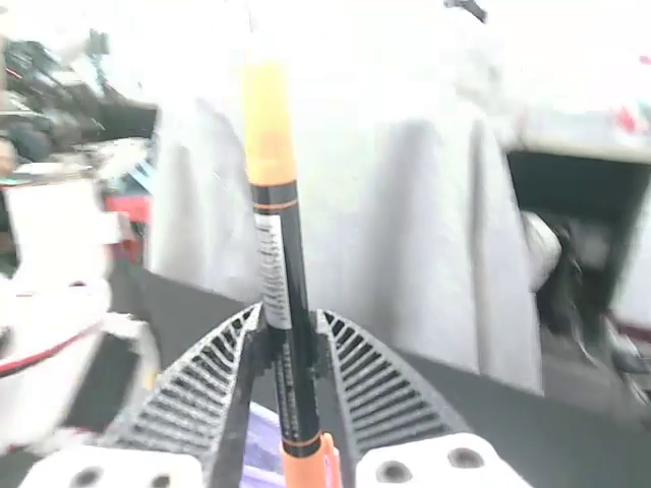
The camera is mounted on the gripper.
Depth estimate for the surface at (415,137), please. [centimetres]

52.4 cm.

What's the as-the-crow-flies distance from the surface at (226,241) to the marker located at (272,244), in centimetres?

58.0 cm.

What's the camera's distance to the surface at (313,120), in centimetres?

56.2 cm.

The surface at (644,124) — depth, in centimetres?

117.1 cm.

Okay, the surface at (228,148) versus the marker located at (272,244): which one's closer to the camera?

The marker located at (272,244).

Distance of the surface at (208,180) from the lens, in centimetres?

65.7 cm.

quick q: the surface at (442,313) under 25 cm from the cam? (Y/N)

N.

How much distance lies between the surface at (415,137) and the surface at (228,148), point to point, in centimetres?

26.3 cm.

